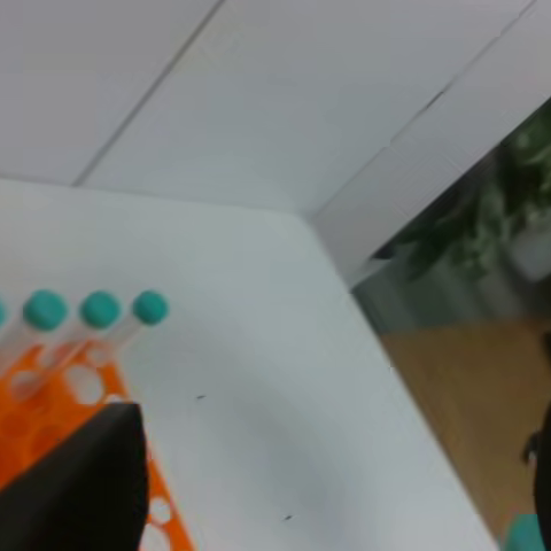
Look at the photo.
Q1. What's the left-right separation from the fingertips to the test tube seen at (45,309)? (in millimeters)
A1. left by 143 mm

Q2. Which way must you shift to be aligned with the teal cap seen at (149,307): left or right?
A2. left

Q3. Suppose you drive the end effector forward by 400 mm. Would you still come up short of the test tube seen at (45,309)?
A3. no

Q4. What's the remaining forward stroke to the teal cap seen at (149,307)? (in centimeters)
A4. 27.5 cm

